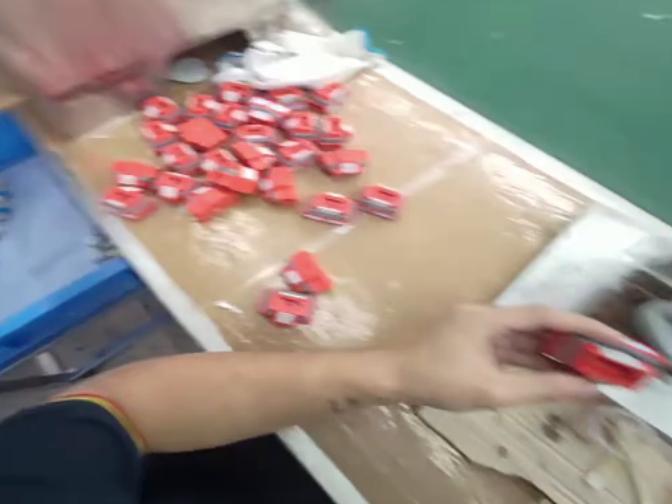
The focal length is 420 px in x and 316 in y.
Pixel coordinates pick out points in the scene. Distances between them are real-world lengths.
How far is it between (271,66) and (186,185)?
207 mm

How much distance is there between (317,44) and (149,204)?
0.331 metres

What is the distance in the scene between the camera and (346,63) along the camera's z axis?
46.3 centimetres

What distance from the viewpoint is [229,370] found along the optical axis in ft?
0.993

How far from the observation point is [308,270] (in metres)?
0.363

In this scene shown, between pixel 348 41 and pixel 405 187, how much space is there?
10.30 inches

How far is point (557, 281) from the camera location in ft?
1.353

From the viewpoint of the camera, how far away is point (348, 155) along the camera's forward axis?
0.410m

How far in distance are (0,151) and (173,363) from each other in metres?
0.590

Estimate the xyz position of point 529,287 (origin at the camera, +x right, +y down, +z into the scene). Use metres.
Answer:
(0.160, 0.034, 0.407)

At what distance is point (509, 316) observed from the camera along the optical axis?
0.290m

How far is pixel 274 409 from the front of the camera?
31.3cm

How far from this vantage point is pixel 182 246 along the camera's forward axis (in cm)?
39.5

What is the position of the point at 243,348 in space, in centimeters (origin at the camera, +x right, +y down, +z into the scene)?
(-8.1, 10.4, 37.0)

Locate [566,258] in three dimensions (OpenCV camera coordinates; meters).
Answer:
(0.198, 0.002, 0.419)

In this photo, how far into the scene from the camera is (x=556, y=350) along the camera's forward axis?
30.2 centimetres
